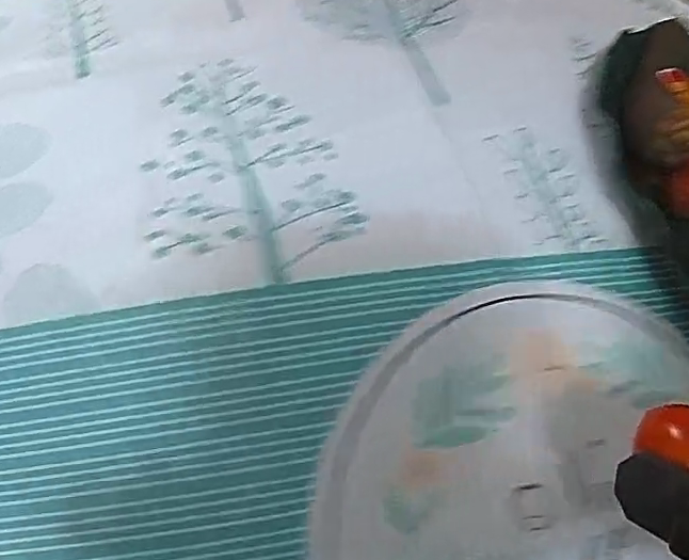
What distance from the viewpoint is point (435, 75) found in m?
0.315

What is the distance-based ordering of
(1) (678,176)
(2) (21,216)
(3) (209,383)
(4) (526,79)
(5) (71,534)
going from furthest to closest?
(4) (526,79) → (1) (678,176) → (2) (21,216) → (3) (209,383) → (5) (71,534)

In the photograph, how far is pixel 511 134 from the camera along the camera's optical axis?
0.301 metres

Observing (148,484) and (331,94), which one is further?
(331,94)

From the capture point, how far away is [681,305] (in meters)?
0.268

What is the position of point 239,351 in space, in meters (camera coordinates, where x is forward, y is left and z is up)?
(0.225, 0.036, -0.025)

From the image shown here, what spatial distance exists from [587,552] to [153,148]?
0.759ft

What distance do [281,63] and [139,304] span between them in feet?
0.469

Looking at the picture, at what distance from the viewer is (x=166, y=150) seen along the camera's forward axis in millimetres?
267

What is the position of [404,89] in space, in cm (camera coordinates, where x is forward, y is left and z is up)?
(30.5, -3.1, 9.2)

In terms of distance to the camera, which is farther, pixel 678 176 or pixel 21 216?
pixel 678 176

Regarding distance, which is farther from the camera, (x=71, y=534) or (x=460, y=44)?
(x=460, y=44)

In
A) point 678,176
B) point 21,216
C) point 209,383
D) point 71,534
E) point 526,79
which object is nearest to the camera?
point 71,534

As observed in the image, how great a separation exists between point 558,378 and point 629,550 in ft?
0.229

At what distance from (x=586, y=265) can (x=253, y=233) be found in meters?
0.139

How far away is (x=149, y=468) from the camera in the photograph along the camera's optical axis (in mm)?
199

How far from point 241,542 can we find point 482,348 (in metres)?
0.112

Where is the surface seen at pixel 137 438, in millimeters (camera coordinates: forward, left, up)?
(203, 68, -52)

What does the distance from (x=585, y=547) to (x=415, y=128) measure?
188 mm

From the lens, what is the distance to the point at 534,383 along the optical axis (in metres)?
0.236

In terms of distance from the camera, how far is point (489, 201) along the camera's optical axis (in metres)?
0.277

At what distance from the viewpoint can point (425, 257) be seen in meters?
0.257

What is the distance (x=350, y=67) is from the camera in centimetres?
30.9
